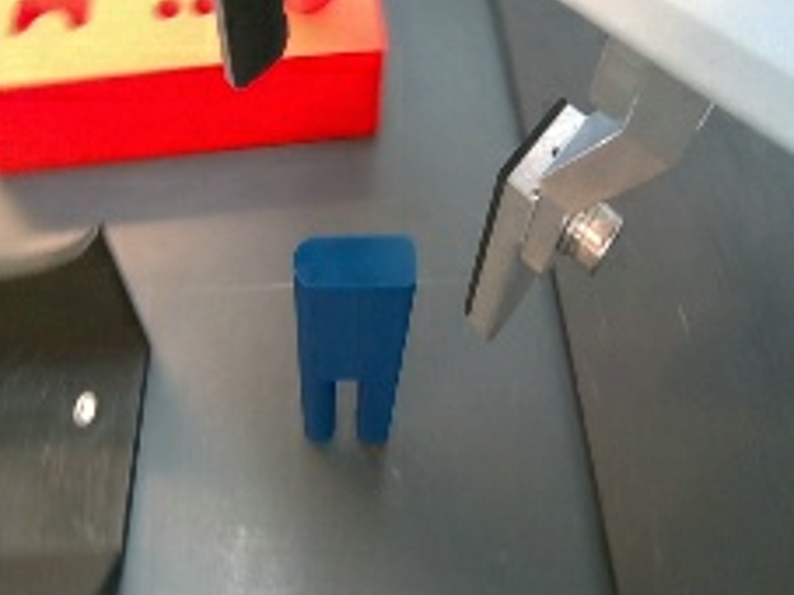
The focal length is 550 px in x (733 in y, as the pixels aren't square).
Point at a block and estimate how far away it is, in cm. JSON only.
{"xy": [355, 295], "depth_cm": 17.3}
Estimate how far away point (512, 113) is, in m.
0.343
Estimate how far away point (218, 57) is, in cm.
28.8
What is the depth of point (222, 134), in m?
0.318
